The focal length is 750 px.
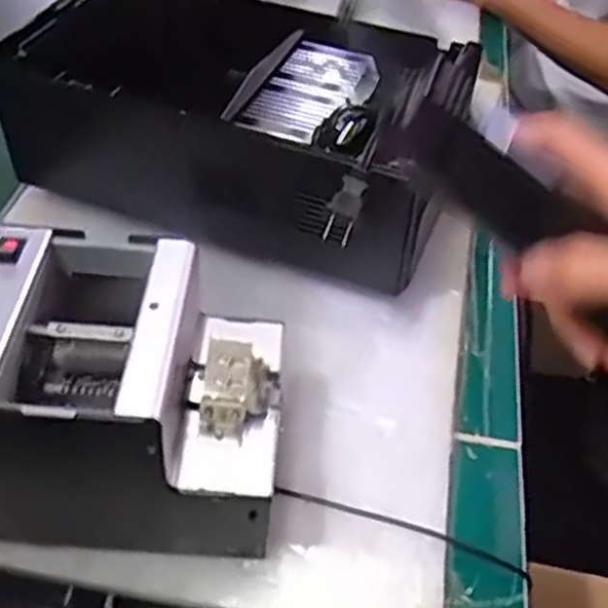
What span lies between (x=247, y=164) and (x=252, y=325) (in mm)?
133

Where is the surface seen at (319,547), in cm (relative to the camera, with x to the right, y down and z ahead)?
(0.9, 14.6, 45.8)

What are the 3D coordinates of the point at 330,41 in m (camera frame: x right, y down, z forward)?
(0.023, -0.226, 0.640)

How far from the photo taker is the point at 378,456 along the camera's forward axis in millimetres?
508

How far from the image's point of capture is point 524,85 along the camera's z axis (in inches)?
44.85

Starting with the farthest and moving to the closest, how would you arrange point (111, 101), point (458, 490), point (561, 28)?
point (561, 28), point (111, 101), point (458, 490)

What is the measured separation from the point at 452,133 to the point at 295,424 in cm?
27.9

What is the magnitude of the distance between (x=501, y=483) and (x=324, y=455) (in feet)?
0.387

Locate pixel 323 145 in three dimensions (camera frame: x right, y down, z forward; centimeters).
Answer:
(1.3, -10.9, 51.5)

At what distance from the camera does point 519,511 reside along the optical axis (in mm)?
491

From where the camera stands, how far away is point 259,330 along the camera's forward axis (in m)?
0.474

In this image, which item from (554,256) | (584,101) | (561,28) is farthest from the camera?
(584,101)

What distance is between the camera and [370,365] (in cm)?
55.7

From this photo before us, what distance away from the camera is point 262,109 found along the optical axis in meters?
0.579

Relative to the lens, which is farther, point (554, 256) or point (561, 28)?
point (561, 28)

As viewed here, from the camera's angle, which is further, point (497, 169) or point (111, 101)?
point (111, 101)

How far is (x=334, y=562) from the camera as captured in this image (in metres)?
0.451

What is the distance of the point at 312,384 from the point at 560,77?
0.765 meters

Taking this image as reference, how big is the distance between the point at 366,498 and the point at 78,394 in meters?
0.192

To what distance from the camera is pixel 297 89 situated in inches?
23.45

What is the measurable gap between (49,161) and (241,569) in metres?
0.376

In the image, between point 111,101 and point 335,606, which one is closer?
point 335,606

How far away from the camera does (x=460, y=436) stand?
20.79 inches
